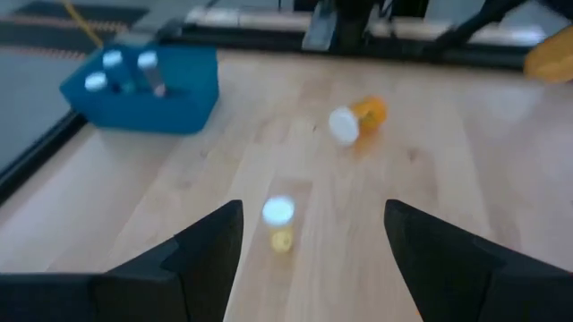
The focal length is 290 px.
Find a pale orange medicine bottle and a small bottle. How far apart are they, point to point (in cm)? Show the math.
Pale orange medicine bottle: at (356, 119), depth: about 34.9 cm
Small bottle: at (148, 62), depth: about 41.6 cm
Gap in the image plane: about 30.0 cm
Depth gap = 41.6 - 34.9 = 6.7 cm
Distance = sqrt(gap in the image plane^2 + depth gap^2) = sqrt(30.0^2 + 6.7^2) = 30.7 cm
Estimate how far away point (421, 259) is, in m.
0.082
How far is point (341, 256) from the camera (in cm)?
27.7
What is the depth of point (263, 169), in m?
0.354
